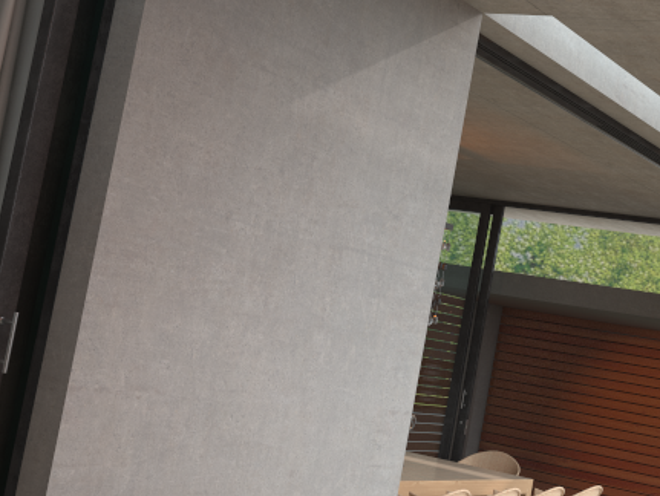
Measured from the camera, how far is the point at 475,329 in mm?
13707

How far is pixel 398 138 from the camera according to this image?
5.77m

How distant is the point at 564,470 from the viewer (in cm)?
1683

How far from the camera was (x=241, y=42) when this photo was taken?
481 cm

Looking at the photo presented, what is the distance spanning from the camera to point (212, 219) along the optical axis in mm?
4802

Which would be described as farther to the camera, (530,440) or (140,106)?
(530,440)

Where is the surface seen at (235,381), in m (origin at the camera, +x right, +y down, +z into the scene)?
(-0.34, 0.49, 5.03)

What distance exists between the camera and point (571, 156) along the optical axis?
32.8ft

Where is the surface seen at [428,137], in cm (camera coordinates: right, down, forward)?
(43, -49, 597)

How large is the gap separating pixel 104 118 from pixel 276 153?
2.74 ft

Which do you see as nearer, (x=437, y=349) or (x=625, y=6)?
(x=625, y=6)

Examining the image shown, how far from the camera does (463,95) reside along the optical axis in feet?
20.3

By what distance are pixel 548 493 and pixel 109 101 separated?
19.0ft

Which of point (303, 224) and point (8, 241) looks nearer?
point (8, 241)

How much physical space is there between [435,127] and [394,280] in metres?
0.72

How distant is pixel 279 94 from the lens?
5.03 metres

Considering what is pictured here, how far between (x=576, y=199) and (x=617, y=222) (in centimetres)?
142

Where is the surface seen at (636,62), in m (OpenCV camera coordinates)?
(1.52, -0.93, 6.60)

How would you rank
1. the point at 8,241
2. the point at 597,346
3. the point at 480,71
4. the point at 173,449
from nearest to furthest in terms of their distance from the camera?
the point at 8,241 < the point at 173,449 < the point at 480,71 < the point at 597,346

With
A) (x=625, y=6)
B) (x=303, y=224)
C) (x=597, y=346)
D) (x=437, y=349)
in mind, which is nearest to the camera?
(x=303, y=224)

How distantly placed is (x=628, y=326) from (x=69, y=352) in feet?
43.0

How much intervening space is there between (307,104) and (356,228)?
0.64 metres

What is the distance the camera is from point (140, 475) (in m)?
4.66
